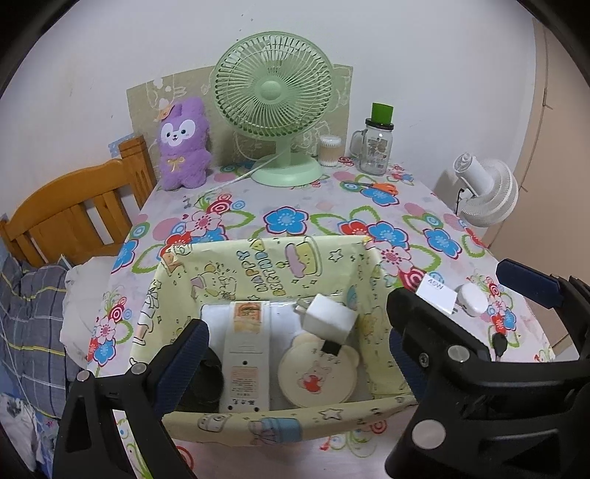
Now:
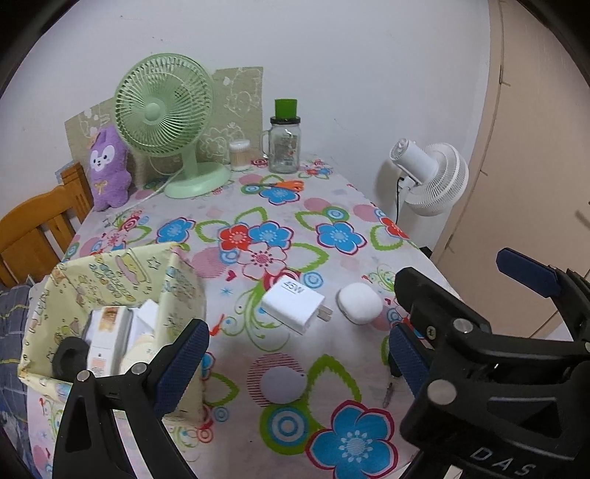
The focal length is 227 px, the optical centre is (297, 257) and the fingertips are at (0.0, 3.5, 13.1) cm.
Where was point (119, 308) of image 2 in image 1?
[260, 303]
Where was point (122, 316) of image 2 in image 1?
[269, 313]
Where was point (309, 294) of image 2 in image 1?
[448, 291]
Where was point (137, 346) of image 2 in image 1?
[297, 347]
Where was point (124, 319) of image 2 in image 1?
[270, 317]
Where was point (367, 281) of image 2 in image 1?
[471, 282]
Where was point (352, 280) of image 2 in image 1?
[463, 281]
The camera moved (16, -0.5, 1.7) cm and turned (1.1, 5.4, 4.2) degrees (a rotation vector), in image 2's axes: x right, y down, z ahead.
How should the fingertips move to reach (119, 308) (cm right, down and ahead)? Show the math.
Match in image 1: (260, 303)
Lens distortion: too large to triangulate
Depth ~ 20.7 cm
Right of the camera ~ -21.5 cm
Down from the camera ~ 6.1 cm
Offset = (right, down, depth) - fingertips = (-21.5, 6.1, 20.7) - (0.0, 3.5, 13.1) = (-21.5, 2.6, 7.6) cm
Between the fingers? no
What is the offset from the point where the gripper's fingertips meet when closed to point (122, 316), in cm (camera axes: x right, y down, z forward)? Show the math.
Match in image 1: (269, 313)
Lens distortion: too large to triangulate
Depth ~ 20.1 cm
Right of the camera ~ -20.5 cm
Down from the camera ~ 6.9 cm
Offset = (right, down, depth) - fingertips = (-20.5, 6.9, 20.1) - (0.0, 3.5, 13.1) = (-20.5, 3.4, 7.0) cm
Between the fingers? no
